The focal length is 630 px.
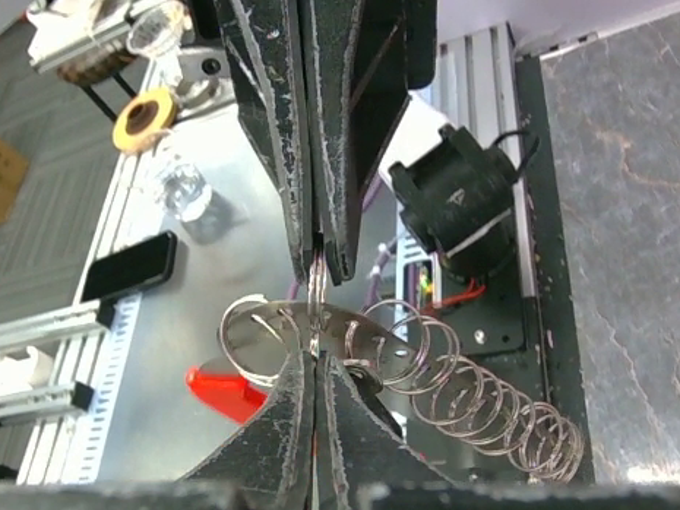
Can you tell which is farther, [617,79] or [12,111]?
[12,111]

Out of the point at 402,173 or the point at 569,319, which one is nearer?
the point at 402,173

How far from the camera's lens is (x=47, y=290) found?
2.319 metres

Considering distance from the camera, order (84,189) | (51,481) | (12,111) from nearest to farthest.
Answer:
(51,481), (84,189), (12,111)

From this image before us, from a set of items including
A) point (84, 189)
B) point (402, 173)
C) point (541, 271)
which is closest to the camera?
point (402, 173)

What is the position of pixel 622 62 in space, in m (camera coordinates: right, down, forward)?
(0.278, -0.190, 0.639)

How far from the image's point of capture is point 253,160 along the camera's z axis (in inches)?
32.37

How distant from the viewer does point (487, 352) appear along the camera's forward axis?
1.725ft

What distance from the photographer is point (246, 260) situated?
0.727 metres

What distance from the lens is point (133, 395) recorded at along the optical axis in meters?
0.693

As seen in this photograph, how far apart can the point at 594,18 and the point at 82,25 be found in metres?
0.975

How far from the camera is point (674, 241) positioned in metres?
0.515

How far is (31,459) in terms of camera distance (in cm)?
71.2

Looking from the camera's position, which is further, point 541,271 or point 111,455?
point 111,455

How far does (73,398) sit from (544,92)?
61.1cm

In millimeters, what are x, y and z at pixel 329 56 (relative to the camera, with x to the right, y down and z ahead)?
(-2, -42, 137)

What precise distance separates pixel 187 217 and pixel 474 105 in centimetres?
37.1

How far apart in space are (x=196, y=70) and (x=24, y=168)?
313.5 cm

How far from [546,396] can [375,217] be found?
0.873ft

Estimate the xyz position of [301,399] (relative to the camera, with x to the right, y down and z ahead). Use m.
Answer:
(-0.007, 0.026, 0.110)

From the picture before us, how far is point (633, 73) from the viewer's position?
624mm

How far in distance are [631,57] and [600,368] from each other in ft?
1.086

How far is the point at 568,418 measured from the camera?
1.573 feet
